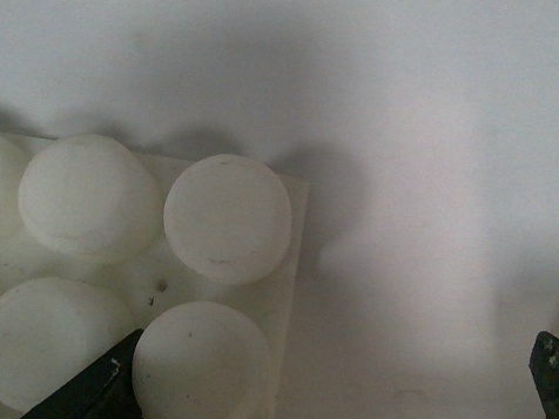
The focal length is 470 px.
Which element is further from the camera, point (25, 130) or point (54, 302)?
point (25, 130)

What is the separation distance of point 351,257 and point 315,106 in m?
0.04

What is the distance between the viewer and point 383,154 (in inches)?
4.92

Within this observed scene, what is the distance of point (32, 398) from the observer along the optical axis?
8.6 cm

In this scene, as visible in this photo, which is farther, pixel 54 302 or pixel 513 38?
pixel 513 38

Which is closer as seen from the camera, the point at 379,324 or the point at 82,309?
the point at 82,309

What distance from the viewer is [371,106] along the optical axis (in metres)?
0.13

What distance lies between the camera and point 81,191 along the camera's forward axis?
95 millimetres

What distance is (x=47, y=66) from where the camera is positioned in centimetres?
13.8

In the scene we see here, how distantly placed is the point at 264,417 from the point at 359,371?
0.087ft

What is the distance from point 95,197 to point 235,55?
62mm

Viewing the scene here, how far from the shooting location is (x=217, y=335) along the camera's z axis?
85 mm

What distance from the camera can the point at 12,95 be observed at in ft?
0.45

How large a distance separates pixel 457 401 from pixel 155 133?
0.10 meters

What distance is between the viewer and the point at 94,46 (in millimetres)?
139

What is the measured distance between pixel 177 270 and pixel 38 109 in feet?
0.22

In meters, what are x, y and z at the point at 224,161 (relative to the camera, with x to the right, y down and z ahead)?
(-0.011, -0.009, 0.094)

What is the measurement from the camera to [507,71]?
0.422 feet

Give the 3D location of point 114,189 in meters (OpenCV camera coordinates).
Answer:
(-0.033, -0.004, 0.096)

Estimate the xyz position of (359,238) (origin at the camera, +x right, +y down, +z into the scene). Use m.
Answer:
(0.021, 0.008, 0.120)

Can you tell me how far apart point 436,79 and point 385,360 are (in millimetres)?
77
